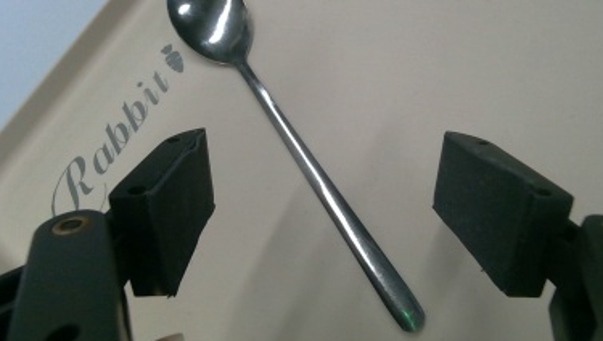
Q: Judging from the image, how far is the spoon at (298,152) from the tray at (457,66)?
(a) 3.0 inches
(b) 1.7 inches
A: (a) 3.0 inches
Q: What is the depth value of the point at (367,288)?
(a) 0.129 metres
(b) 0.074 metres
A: (a) 0.129 metres
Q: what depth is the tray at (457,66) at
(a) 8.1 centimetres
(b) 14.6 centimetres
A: (b) 14.6 centimetres
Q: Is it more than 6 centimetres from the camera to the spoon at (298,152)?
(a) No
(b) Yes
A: (b) Yes
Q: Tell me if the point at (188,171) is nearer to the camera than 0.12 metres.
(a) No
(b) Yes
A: (b) Yes
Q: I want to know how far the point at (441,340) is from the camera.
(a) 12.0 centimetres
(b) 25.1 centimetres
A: (a) 12.0 centimetres
